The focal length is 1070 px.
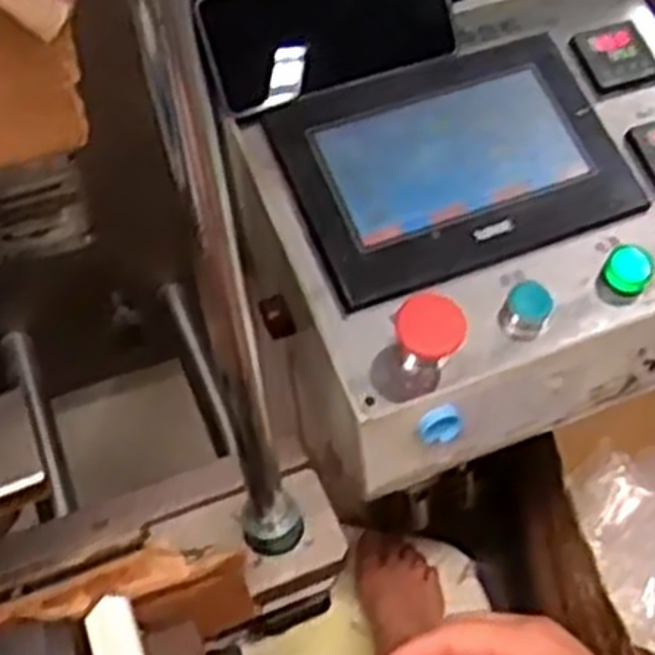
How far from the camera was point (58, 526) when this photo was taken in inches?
26.31

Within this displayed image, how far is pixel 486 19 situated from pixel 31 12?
483 mm

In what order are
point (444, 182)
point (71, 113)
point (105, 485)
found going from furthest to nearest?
point (105, 485) > point (444, 182) > point (71, 113)

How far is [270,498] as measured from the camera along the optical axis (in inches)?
23.38

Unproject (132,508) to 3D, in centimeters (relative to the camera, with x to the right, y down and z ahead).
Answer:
(-11.5, 10.9, 66.4)

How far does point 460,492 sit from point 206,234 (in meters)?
0.735

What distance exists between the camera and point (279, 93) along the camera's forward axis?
67.9 cm

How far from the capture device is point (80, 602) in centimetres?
54.1

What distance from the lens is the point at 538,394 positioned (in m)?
0.651

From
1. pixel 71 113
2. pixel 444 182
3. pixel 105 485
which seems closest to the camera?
pixel 71 113

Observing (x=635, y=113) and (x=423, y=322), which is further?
(x=635, y=113)

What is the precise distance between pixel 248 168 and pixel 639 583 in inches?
28.16

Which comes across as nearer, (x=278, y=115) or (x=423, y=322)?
(x=423, y=322)

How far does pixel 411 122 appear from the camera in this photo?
2.226 feet

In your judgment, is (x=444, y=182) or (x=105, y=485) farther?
(x=105, y=485)

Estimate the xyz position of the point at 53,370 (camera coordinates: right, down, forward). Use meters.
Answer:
(-0.202, 0.032, 0.825)

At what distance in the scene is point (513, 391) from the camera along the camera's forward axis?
0.635m

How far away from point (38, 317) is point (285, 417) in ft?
0.824

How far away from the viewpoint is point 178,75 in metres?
0.382

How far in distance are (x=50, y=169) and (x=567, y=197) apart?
1.026 ft

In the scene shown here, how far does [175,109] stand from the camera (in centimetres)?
39.3

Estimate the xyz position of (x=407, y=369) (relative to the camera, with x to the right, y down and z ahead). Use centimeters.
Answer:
(4.7, 2.4, 61.5)

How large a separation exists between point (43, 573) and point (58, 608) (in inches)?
0.99
